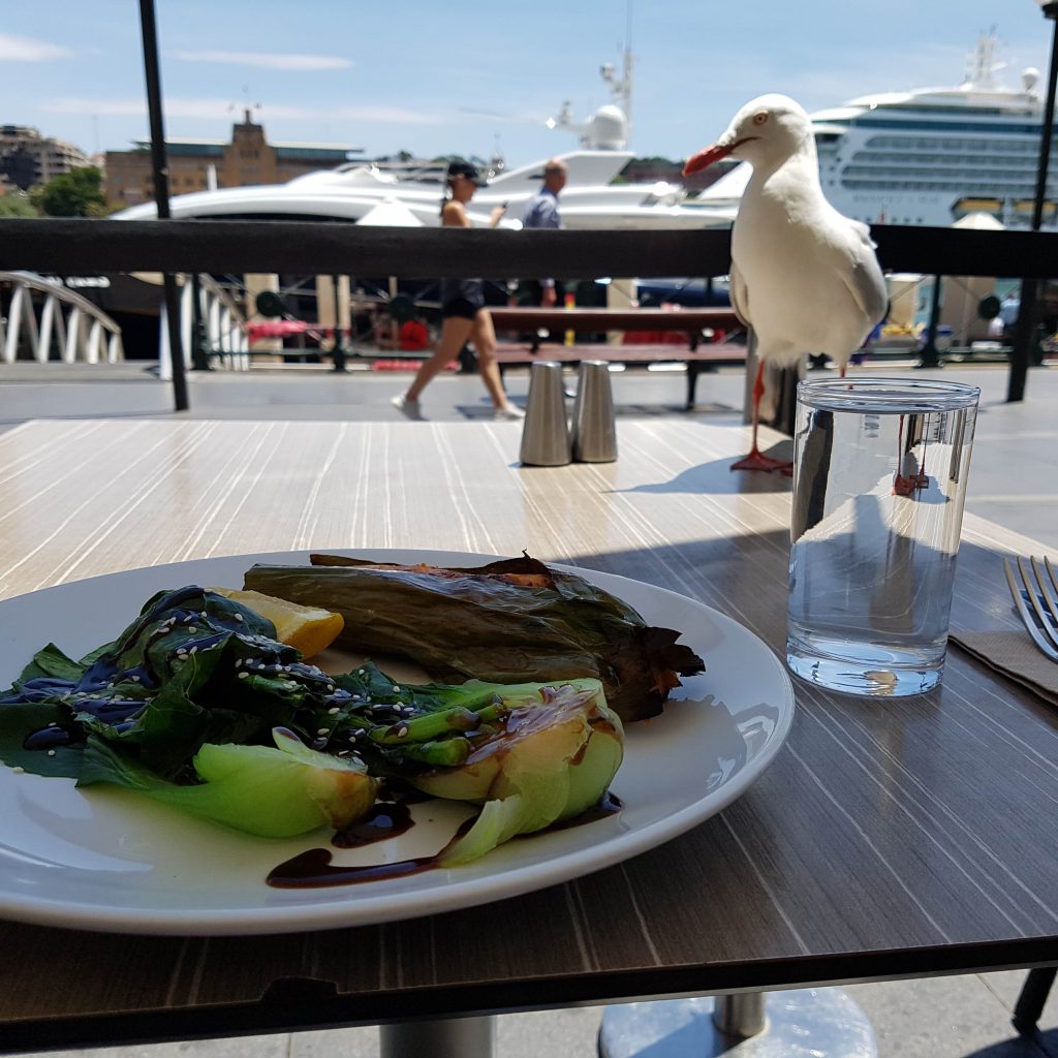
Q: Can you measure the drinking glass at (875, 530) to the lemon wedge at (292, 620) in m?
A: 0.223
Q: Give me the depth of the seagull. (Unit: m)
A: 1.093
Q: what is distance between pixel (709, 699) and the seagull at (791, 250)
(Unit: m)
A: 0.652
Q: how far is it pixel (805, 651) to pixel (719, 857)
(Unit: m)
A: 0.146
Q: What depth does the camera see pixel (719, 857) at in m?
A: 0.455
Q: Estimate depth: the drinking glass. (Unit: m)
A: 0.561
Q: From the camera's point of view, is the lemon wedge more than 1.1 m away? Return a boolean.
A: False
